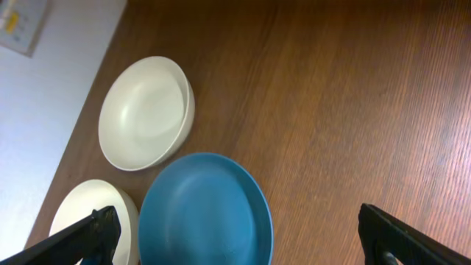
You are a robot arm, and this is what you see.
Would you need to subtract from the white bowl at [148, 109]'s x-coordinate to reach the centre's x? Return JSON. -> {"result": "no"}
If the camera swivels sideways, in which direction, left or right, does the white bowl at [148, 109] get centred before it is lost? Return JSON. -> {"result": "left"}
